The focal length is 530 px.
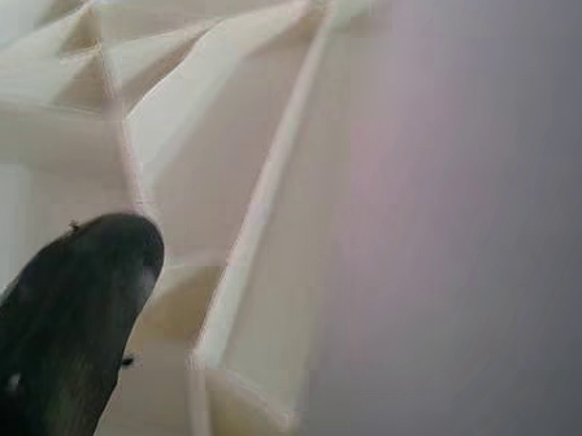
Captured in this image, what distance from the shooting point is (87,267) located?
2.94 inches

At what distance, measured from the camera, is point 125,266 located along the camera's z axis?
82mm

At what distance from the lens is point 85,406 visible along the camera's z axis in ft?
0.225

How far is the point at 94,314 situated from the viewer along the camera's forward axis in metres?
0.073

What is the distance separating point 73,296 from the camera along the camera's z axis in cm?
6.9

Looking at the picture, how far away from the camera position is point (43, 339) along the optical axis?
6.2 cm

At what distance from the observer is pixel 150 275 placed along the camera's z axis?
0.291 feet

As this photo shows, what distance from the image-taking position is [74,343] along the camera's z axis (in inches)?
2.65
